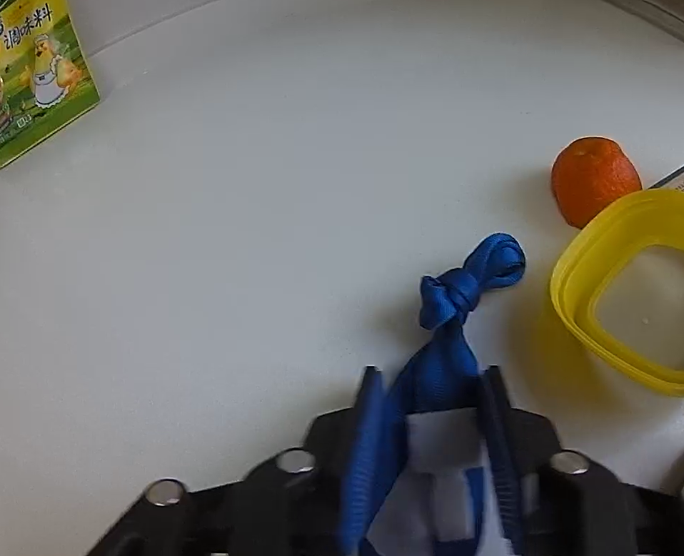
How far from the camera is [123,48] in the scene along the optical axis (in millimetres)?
311

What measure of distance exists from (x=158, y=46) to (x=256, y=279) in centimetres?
28.3

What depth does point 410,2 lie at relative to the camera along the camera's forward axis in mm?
341

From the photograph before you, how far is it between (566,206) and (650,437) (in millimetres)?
93

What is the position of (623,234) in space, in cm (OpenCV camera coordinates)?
(9.8, -1.6, 13.1)

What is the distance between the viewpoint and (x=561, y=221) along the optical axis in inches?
6.29

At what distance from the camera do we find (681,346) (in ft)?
0.383

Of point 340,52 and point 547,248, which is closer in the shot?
point 547,248

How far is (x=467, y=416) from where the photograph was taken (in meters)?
0.106

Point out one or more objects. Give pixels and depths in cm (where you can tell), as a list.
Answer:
- knotted blue strap (468, 285): 13.3 cm
- yellow lid ring (667, 292)
- white counter (218, 256): 18.1 cm
- orange peel (596, 178): 14.0 cm
- yellow seasoning pouch (21, 56)

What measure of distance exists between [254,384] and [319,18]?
33.2cm

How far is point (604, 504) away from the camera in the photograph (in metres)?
0.057

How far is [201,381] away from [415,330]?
0.077 m

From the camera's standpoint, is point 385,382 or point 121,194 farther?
point 121,194

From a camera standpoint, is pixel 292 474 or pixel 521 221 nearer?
pixel 292 474

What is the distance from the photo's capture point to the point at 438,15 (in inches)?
12.35

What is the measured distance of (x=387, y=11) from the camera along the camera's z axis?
13.01 inches

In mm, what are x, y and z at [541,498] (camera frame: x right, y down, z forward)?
(35, 41, 67)
